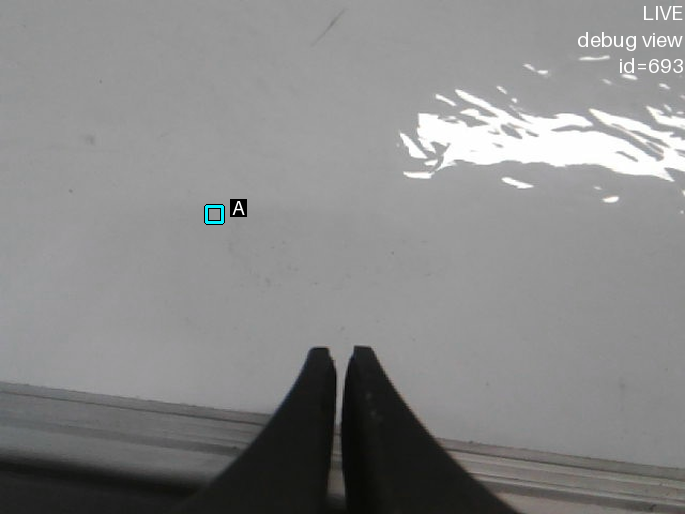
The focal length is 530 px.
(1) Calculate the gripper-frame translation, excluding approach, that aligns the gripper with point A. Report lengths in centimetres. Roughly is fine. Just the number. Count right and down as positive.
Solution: [-4, -2]
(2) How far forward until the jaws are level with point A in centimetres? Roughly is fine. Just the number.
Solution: 6
